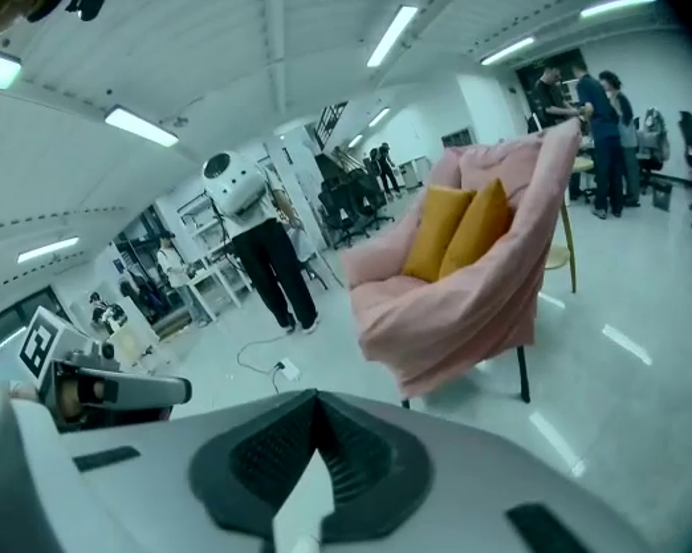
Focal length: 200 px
Along the camera's viewing axis, the surface at 151,417 is 0.3 ft out.
The camera depth at the surface at 232,378 is 4.4 ft.
The camera depth at the surface at 202,421 is 0.2 ft.
The depth of the surface at 285,366 is 4.1 ft.
The distance between the lens and the surface at 306,371 is 3.8 ft.
